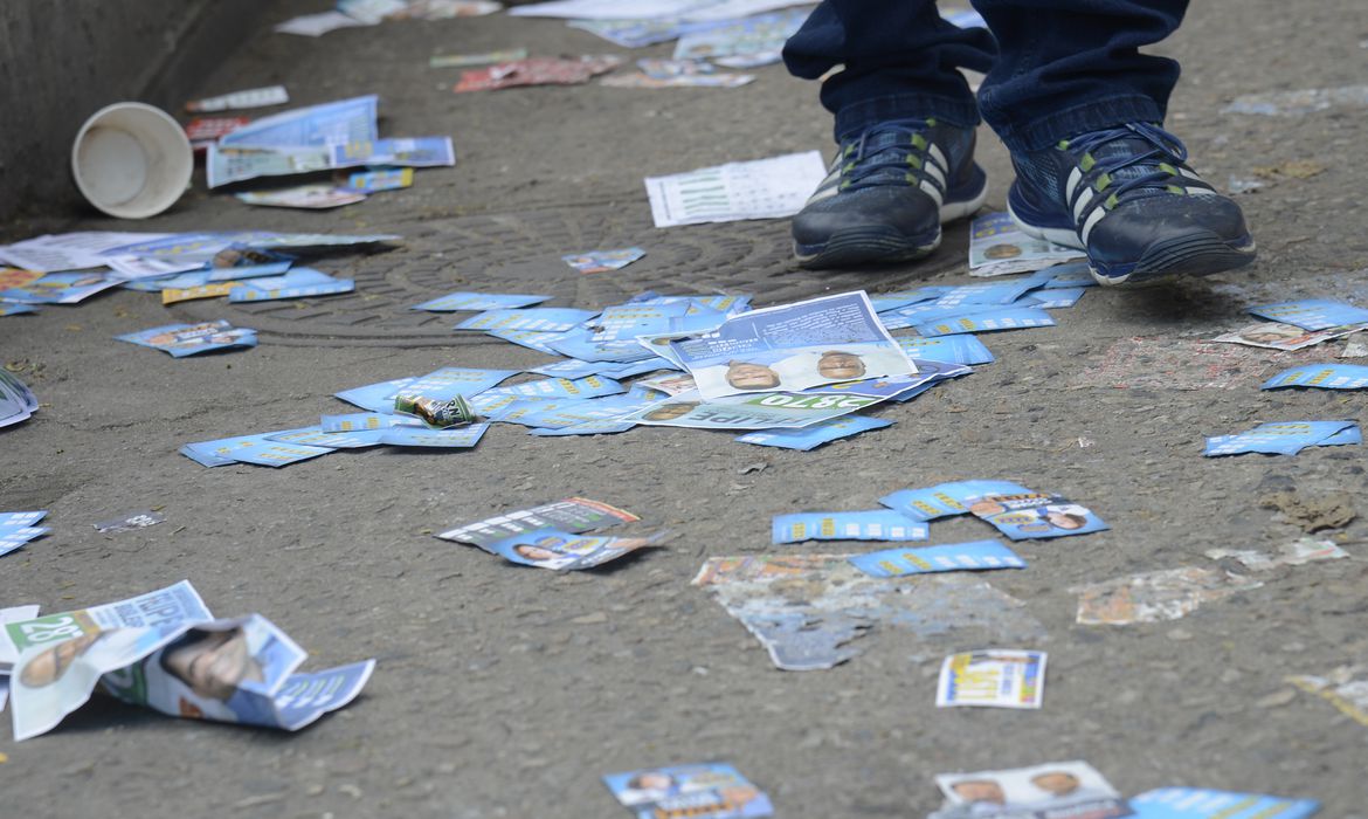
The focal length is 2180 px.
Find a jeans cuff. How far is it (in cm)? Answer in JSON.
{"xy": [1071, 121], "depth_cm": 210.1}
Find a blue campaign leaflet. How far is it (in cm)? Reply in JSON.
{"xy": [751, 411], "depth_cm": 188.5}
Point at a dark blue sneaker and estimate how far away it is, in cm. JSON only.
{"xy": [1131, 206], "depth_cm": 200.4}
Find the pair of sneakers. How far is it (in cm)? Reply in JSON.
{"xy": [1044, 198], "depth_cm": 219.5}
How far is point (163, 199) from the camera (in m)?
2.875
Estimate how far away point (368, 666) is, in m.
1.532
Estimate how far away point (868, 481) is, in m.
1.741
